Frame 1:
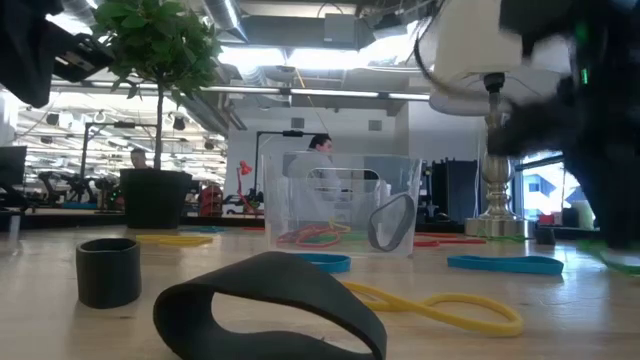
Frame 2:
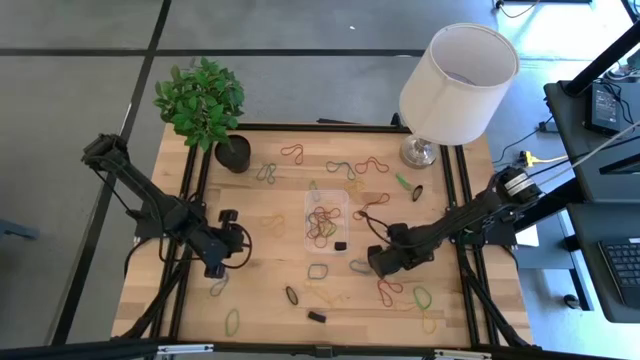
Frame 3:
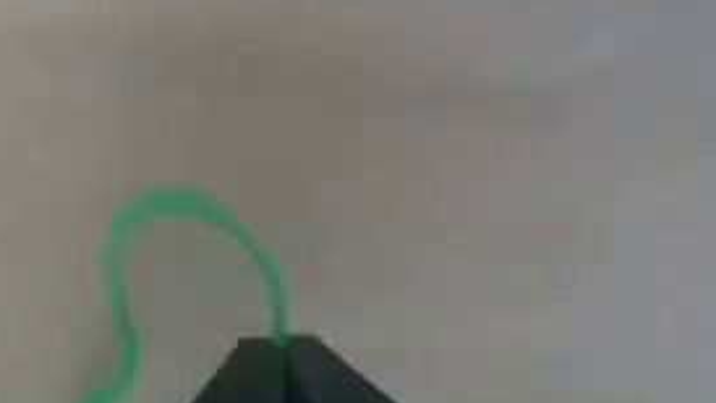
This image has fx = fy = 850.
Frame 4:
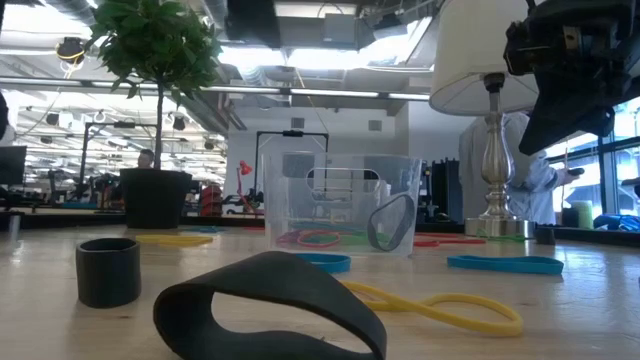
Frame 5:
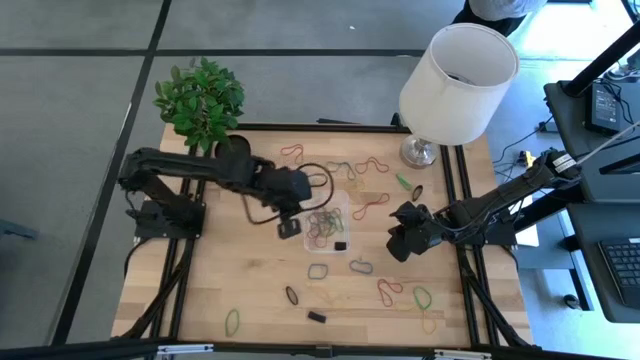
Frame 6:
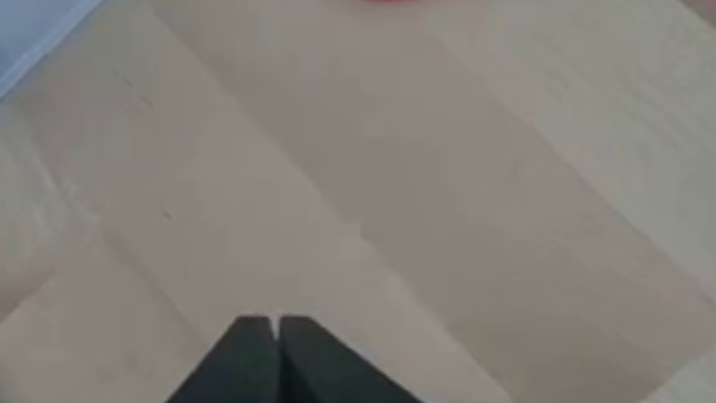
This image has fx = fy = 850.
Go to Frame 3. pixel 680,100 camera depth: 12.4 centimetres
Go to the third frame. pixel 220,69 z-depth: 11.2 centimetres
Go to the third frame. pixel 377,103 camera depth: 11.7 centimetres
